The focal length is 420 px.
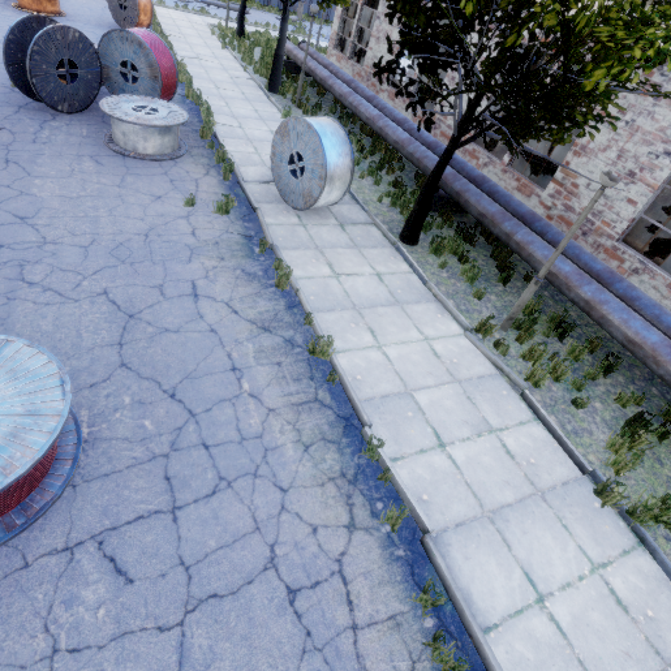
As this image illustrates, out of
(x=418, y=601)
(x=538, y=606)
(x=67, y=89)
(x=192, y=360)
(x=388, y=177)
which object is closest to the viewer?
(x=418, y=601)

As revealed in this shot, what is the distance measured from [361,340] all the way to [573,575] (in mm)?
4232

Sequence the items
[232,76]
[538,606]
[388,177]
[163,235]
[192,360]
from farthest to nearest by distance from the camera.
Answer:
[232,76] > [388,177] > [163,235] > [192,360] > [538,606]

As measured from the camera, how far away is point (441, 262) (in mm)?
9753

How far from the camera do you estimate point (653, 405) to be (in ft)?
26.7

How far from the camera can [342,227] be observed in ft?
33.2

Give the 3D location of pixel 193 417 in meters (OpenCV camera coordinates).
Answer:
(-1.86, 1.05, 5.44)

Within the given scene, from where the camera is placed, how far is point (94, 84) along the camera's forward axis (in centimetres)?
1104

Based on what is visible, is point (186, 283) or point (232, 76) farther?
point (232, 76)

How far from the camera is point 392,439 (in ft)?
19.8

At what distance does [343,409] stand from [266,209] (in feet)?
19.0

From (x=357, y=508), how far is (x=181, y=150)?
1011 centimetres

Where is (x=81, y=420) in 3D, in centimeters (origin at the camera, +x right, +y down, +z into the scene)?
(-309, 101, 501)

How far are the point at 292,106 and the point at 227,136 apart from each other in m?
5.28

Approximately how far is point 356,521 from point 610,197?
1061cm

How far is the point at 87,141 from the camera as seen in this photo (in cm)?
1004

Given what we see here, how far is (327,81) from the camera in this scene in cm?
1627

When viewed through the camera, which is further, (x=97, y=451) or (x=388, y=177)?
(x=388, y=177)

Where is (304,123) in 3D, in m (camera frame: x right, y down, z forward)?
(-0.70, -4.70, 8.92)

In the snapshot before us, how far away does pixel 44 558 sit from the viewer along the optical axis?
3987 millimetres

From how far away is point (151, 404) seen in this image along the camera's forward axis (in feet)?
17.7

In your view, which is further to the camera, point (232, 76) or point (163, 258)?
point (232, 76)

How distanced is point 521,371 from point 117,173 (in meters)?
9.65
